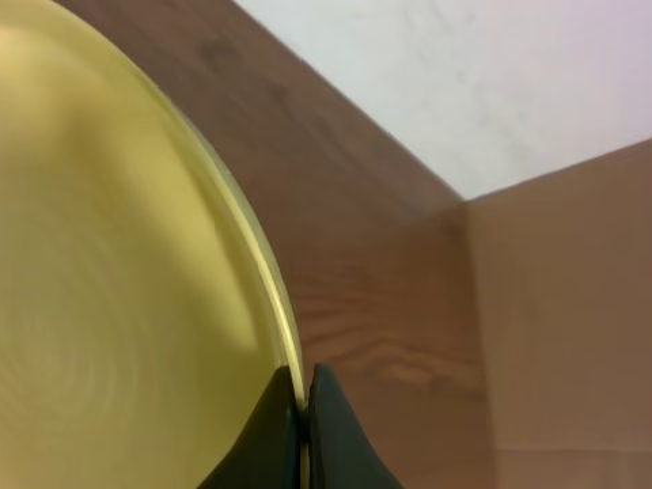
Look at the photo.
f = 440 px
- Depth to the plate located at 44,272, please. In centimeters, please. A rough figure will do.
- 12 cm
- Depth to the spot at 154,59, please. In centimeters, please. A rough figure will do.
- 36 cm
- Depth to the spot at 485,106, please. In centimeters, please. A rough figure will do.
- 62 cm
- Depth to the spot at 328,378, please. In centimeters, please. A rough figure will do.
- 9 cm
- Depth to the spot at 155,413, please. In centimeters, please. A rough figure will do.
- 12 cm
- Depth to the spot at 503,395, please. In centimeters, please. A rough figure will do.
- 70 cm
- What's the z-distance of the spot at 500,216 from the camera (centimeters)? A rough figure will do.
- 79 cm
